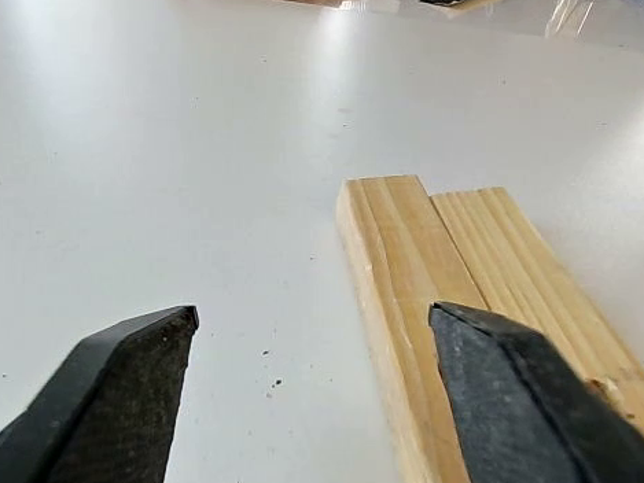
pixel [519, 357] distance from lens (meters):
0.07
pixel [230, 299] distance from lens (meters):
0.15
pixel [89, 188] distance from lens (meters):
0.19
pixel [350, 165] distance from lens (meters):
0.23
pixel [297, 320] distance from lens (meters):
0.15
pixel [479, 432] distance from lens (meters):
0.07
